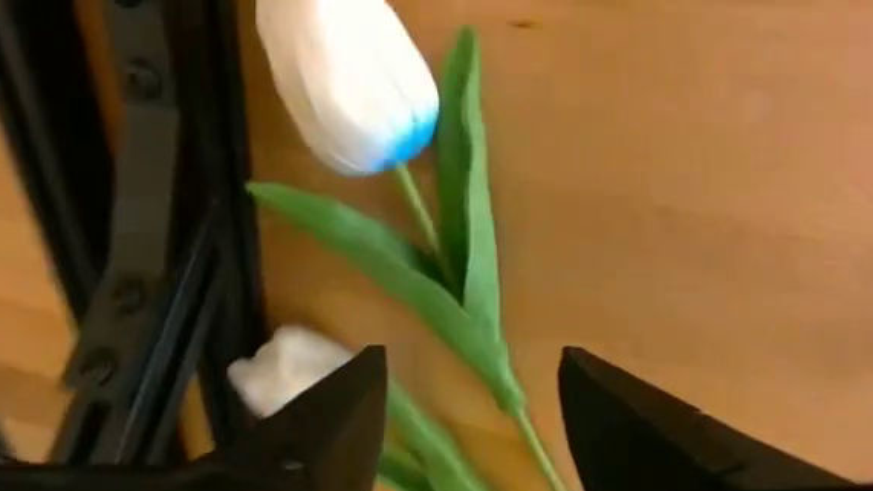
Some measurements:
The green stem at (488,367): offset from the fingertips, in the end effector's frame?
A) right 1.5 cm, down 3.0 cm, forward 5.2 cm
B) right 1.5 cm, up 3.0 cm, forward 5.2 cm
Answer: A
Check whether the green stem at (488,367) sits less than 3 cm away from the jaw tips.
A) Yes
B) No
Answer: B
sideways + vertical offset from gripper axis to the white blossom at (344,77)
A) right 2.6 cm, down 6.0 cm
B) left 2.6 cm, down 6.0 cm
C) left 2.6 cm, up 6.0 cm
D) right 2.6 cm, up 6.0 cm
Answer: C
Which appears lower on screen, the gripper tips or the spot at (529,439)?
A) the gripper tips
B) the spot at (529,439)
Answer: B
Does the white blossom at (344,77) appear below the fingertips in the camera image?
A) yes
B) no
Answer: B
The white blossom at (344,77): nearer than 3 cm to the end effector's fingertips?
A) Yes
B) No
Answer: B
